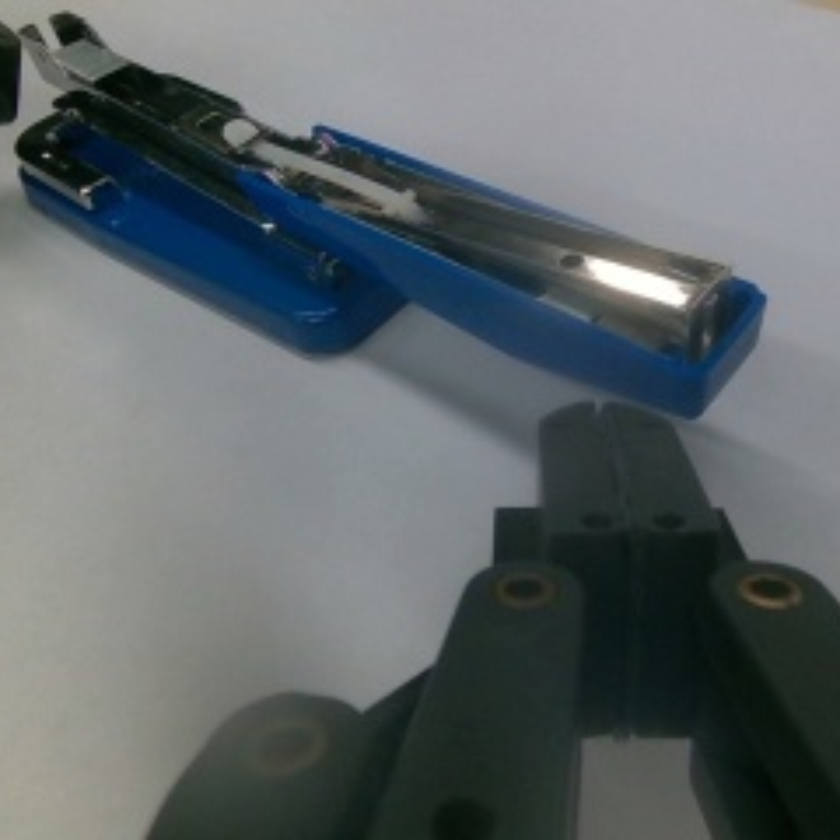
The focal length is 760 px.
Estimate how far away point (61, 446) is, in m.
0.161
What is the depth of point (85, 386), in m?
0.172
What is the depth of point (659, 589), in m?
0.074
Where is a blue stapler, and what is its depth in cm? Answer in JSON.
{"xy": [313, 229], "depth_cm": 16.1}
